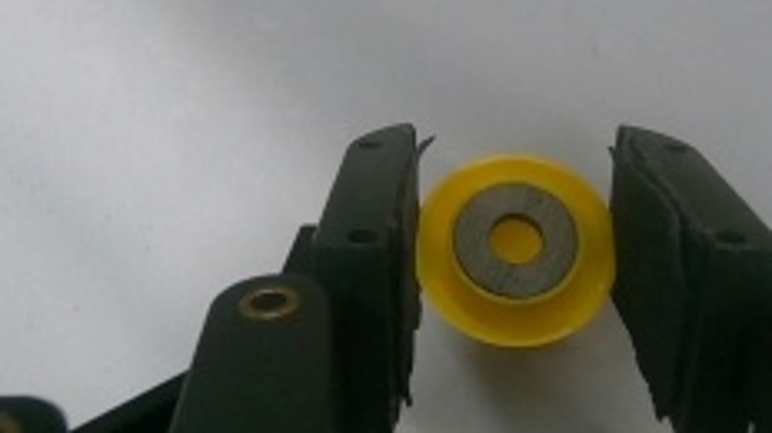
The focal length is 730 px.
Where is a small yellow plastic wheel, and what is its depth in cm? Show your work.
Pixel: (514, 251)
Edge pixels: (515, 158), (515, 344)
Size in the image = 344 - 158 = 186 px
Physical size ≈ 2.3 cm
Distance from the camera = focal length * physical size / size in the image = 730 * 2.3 / 186 = 9.0 cm
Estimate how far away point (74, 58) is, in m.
0.15
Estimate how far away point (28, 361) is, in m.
0.12
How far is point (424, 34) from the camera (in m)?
0.15
